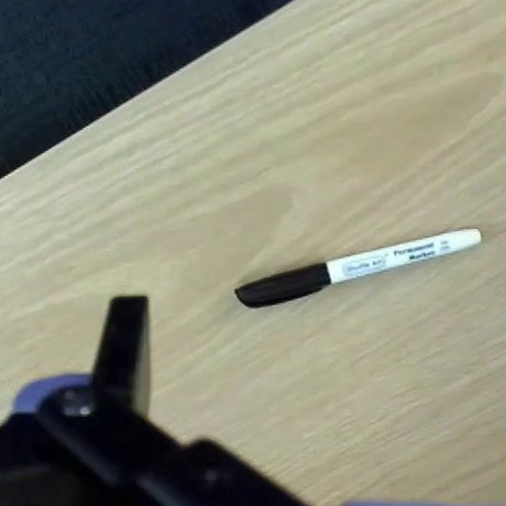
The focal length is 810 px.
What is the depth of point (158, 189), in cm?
45.1
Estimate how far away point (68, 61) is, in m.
1.153
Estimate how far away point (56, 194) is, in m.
0.451
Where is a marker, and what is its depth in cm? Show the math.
Location: (294, 283)
Edges: (238, 300), (478, 231)
Size in pixels = √((478 − 238)² + (300 − 231)²) = 250 px
Real size ≈ 14.0 cm
Distance from the camera = focal length × real size ÷ size in pixels = 810 × 14.0 ÷ 250 = 45.4 cm
